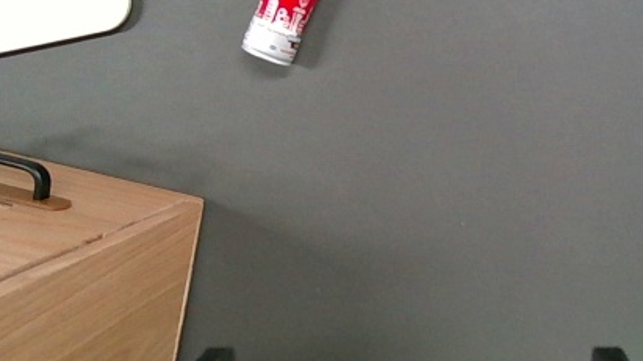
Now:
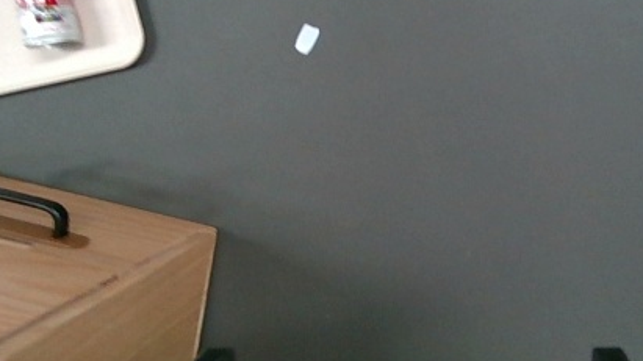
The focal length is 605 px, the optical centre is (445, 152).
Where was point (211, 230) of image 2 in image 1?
[198, 200]
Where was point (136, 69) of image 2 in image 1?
[122, 32]
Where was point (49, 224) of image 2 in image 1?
[29, 187]
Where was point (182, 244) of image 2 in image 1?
[168, 211]
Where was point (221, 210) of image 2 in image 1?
[208, 179]
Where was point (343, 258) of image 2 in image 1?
[334, 229]
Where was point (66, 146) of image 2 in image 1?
[47, 112]
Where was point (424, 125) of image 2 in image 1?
[418, 92]
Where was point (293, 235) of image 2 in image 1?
[283, 204]
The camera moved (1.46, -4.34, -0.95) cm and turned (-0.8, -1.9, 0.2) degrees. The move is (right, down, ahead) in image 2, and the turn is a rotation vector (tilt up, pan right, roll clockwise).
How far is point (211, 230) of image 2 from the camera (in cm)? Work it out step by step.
Match in image 1: (198, 200)
Lens distortion: small
Without the rotation = (198, 200) rotated by (0.8, 1.9, -0.2) degrees = (221, 192)
Disparity in y = 192 - 230 = -38 px
Pixels from centre = 192 - 152 = 40 px
Depth = (focal length * move down - pixels from centre * move ahead) / disparity = (605 * (-4.34) - 40 * (-0.95)) / (-38) = (-2625.7 - (-38)) / (-38) = -2587.7 / (-38) = 68.1 cm
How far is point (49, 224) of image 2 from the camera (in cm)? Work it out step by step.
Match in image 1: (29, 187)
Lens distortion: small
Without the rotation = (29, 187) rotated by (0.8, 1.9, -0.2) degrees = (58, 179)
Disparity in y = 179 - 224 = -45 px
Pixels from centre = 179 - 152 = 27 px
Depth = (focal length * move down - pixels from centre * move ahead) / disparity = (605 * (-4.34) - 27 * (-0.95)) / (-45) = (-2625.7 - (-25.65)) / (-45) = -2600.05 / (-45) = 57.8 cm
